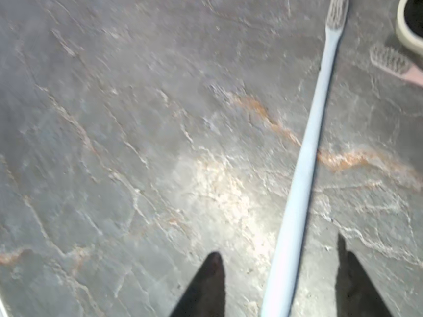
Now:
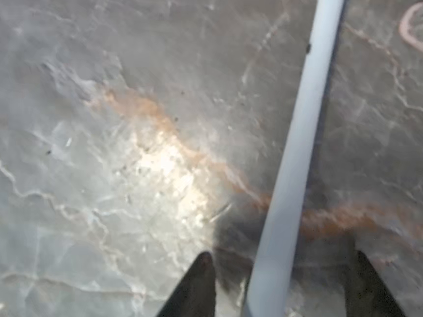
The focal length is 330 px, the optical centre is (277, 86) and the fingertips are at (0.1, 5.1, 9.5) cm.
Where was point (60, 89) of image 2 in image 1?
[217, 97]
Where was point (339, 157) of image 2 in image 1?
[346, 125]
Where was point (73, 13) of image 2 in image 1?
[225, 63]
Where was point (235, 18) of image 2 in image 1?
[295, 60]
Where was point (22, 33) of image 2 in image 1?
[203, 72]
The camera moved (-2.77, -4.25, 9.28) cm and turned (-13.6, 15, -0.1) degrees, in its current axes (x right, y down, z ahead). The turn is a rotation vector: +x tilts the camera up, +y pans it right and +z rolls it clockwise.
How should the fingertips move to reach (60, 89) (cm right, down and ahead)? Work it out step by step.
In image 1: (217, 97)
Lens distortion: small
Corrected for the turn = (217, 97) rotated by (13.6, -15, 0.1) degrees = (118, 14)
Disparity in y = 14 - 89 = -75 px
Pixels from centre = 14 - 86 = -72 px
Depth = (focal length · move down - pixels from centre · move ahead) / disparity = (330 · (-4.25) - (-72) · 9.28) / (-75) = (-1402.5 - (-668.16)) / (-75) = -734.34 / (-75) = 9.8 cm
Right of the camera = (x - centre x) · depth / focal length = (60 - 277) · 9.8 / 330 = -6.4 cm
Down from the camera = (y - centre y) · depth / focal length = (89 - 86) · 9.8 / 330 = 0.1 cm
Offset = (right, down, depth) - fingertips = (-6.4, 0.1, 9.8) - (0.1, 5.1, 9.5) = (-6.5, -5.0, 0.3) cm
Between the fingers? no
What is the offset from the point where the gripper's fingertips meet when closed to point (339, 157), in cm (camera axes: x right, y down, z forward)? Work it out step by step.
In image 1: (346, 125)
Lens distortion: small
Corrected for the turn = (346, 125) rotated by (13.6, -15, 0.1) degrees = (258, 46)
Disparity in y = 46 - 157 = -111 px
Pixels from centre = 46 - 86 = -40 px
Depth = (focal length · move down - pixels from centre · move ahead) / disparity = (330 · (-4.25) - (-40) · 9.28) / (-111) = (-1402.5 - (-371.2)) / (-111) = -1031.3 / (-111) = 9.3 cm
Right of the camera ≈ 1.8 cm
Down from the camera ≈ 1.8 cm
Offset = (right, down, depth) - fingertips = (1.8, 1.8, 9.3) - (0.1, 5.1, 9.5) = (1.7, -3.3, -0.2) cm
Between the fingers? no
